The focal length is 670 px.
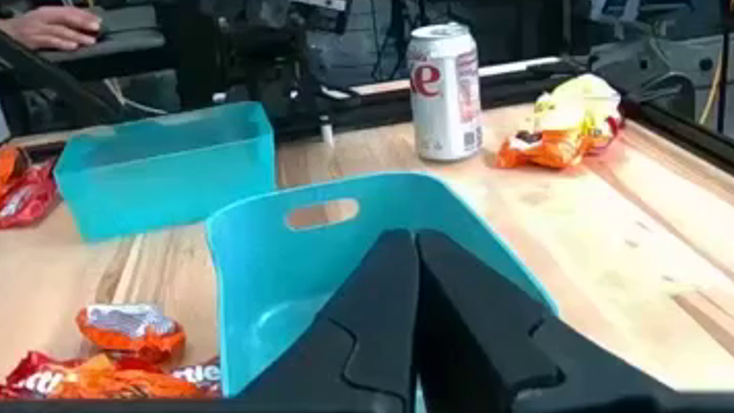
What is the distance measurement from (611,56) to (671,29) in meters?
3.380

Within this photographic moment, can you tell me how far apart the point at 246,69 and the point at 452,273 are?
0.669 metres

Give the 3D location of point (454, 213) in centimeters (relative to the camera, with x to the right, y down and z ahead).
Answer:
(5.0, 0.3, 39.0)

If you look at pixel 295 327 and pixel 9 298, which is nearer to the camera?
pixel 295 327

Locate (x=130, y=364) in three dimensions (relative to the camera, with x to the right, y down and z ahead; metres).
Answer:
(-0.140, 0.093, 0.404)

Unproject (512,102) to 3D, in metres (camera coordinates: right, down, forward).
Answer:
(0.172, -0.125, 0.789)

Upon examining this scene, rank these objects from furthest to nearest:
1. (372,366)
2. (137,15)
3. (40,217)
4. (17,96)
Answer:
(137,15) → (17,96) → (40,217) → (372,366)

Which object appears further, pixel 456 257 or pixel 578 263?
pixel 578 263

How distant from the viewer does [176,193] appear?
1.883 feet

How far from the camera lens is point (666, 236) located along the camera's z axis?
47.9cm

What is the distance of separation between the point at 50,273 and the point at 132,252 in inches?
2.50

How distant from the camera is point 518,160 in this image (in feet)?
2.011

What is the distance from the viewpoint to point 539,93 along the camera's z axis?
31.09 inches

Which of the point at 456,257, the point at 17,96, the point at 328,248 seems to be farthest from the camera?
the point at 17,96

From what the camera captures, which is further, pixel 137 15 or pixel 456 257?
pixel 137 15

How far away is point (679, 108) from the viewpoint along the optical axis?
0.697 metres

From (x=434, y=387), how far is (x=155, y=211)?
1.716 ft

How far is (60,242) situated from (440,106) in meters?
0.357

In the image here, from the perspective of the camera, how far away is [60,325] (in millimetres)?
459

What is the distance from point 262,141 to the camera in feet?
1.889

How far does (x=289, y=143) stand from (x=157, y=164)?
0.700ft

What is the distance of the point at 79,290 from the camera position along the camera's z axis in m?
0.500

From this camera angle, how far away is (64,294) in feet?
1.637
